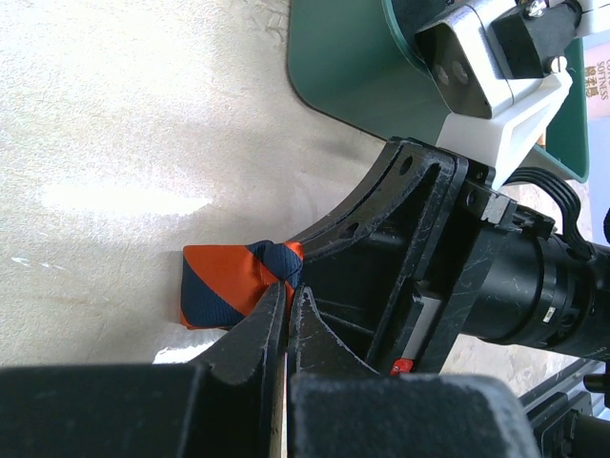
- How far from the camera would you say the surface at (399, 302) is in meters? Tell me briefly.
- Close to 0.146 m.
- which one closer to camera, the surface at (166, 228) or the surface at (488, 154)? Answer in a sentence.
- The surface at (488, 154) is nearer.
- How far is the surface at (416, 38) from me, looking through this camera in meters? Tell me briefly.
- Roughly 0.164 m from the viewpoint.
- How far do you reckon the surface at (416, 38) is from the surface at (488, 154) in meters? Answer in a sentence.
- I get 0.065 m.
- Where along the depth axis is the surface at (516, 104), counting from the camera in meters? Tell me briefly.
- Looks like 0.137 m.
